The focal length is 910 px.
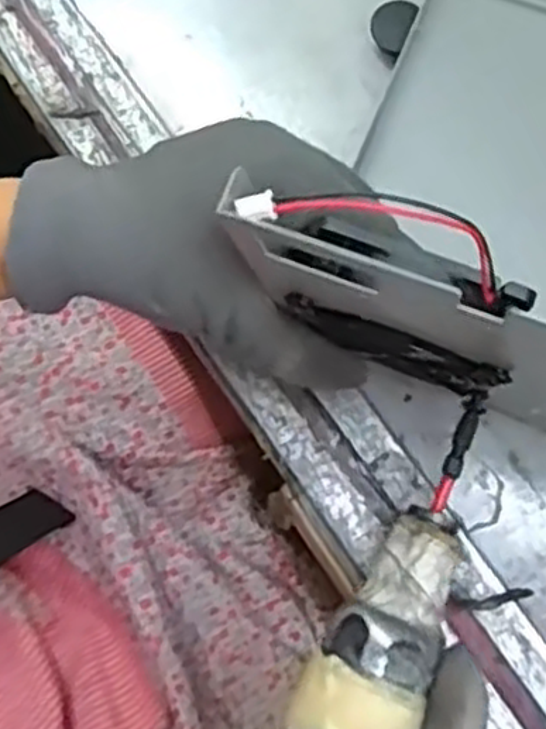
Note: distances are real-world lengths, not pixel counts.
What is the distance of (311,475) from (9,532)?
0.131m

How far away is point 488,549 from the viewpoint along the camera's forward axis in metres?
0.351

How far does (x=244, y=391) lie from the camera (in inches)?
14.56

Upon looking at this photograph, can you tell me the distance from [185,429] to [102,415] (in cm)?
4.1

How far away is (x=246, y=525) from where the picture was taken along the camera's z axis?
473 mm

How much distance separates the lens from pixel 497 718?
1.121ft

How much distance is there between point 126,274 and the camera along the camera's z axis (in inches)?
12.01

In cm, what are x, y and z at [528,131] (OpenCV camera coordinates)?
(10.9, -9.9, 37.2)

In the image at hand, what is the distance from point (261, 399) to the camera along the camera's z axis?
0.369m

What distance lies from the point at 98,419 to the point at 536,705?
0.745ft

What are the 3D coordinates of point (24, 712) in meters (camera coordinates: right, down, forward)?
(-0.094, 0.128, 0.396)

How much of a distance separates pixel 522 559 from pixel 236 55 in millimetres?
238

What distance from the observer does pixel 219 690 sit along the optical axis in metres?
0.433

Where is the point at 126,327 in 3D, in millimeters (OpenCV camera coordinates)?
(-71, -21, 459)

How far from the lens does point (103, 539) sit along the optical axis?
0.412 metres

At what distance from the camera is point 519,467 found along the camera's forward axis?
13.92 inches
